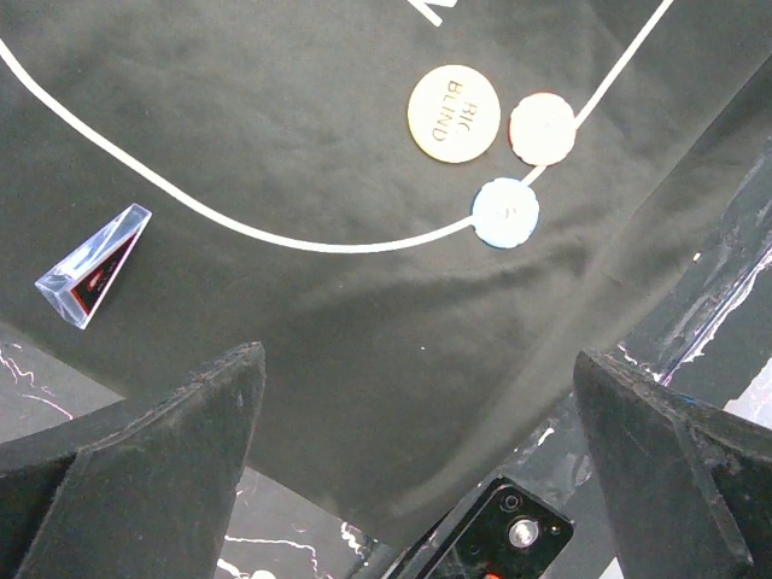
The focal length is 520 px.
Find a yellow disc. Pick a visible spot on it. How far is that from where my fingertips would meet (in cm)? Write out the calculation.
Where the fingertips would meet: at (416, 356), depth: about 14.9 cm
Yellow disc: at (454, 113), depth: about 28.3 cm
Forward = object depth - fingertip depth = 28.3 - 14.9 = 13.4 cm
Right of the fingertips: about 1.8 cm
Down from the fingertips: about -11.6 cm
Total distance = sqrt(forward^2 + right^2 + down^2) = sqrt(13.4^2 + 1.8^2 + (-11.6)^2) = 17.8 cm
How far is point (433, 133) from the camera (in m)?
0.28
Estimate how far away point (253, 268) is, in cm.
28.2
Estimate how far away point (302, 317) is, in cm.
29.2
